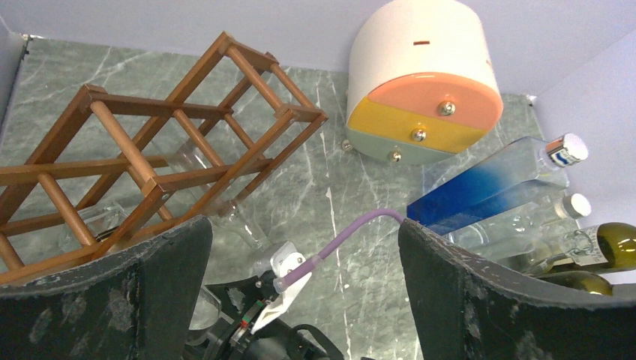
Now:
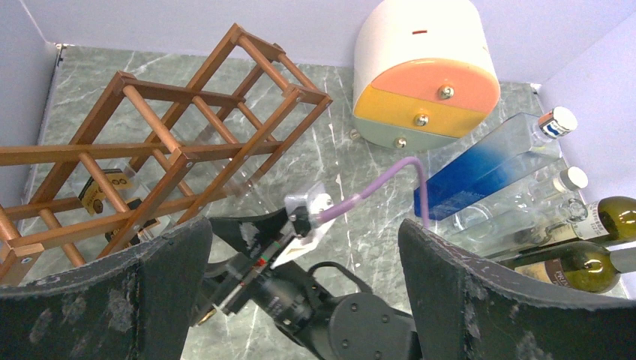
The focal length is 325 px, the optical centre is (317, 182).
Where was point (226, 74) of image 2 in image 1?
[212, 76]
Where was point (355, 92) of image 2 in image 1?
[350, 101]
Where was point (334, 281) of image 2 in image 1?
[321, 304]
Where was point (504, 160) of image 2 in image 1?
[506, 186]
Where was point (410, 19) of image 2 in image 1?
[412, 27]
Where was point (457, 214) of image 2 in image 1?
[452, 234]
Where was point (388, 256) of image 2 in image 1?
[378, 276]
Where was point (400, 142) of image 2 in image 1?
[394, 156]
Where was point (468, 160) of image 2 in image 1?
[467, 181]
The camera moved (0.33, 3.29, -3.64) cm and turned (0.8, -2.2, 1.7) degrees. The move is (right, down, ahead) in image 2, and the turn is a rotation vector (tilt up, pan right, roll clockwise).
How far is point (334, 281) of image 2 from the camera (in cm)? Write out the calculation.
Match in image 1: (321, 304)
Lens distortion: small
Corrected for the turn = (321, 304) rotated by (-0.8, 2.2, -1.7) degrees = (337, 309)
Parallax in y = 309 − 281 = 28 px
Pixels from centre = 309 − 182 = 127 px
Depth = (focal length × move down − pixels from centre × move ahead) / parallax = (325 × 3.29 − 127 × (-3.64)) / 28 = (1069.25 − (-462.28)) / 28 = 1531.53 / 28 = 54.7 cm
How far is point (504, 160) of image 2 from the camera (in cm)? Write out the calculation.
Match in image 1: (506, 186)
Lens distortion: small
Corrected for the turn = (506, 186) rotated by (-0.8, 2.2, -1.7) degrees = (523, 185)
Parallax in y = 185 − 160 = 25 px
Pixels from centre = 185 − 182 = 3 px
Depth = (focal length × move down − pixels from centre × move ahead) / parallax = (325 × 3.29 − 3 × (-3.64)) / 25 = (1069.25 − (-10.92)) / 25 = 1080.17 / 25 = 43.2 cm
